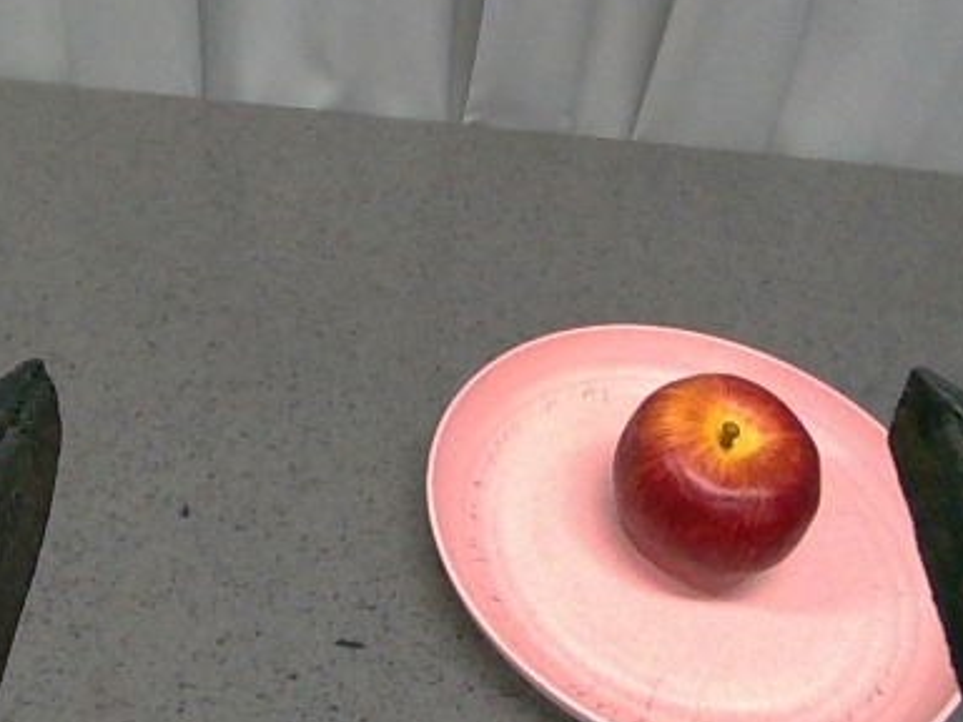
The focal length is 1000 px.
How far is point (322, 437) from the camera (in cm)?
48.1
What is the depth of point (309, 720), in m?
0.361
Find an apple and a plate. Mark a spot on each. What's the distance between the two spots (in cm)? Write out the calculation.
Apple: pixel (718, 465), depth ~ 38.5 cm
Plate: pixel (808, 675), depth ~ 38.3 cm
Offset across the image ~ 8.9 cm
Depth offset = 38.5 - 38.3 = 0.2 cm
Distance = sqrt(offset across the image**2 + depth offset**2) = sqrt(8.9**2 + 0.2**2) = 8.9 cm
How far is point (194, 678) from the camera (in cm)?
37.3
